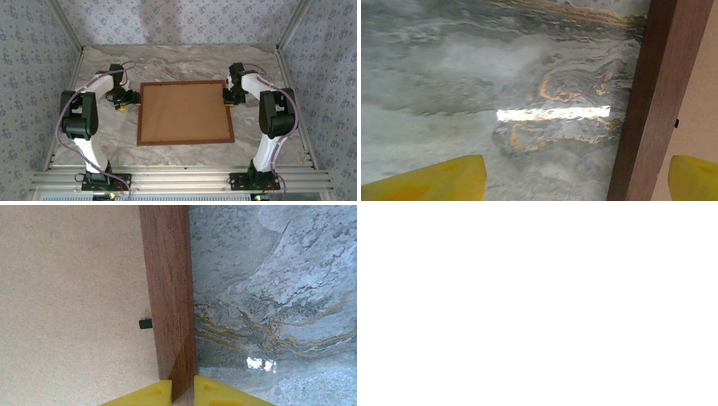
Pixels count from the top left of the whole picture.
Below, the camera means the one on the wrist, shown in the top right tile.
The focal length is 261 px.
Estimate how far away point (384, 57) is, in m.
0.083
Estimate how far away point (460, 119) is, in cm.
9.9
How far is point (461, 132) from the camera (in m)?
0.102
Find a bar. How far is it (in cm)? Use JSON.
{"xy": [670, 45], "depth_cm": 9.3}
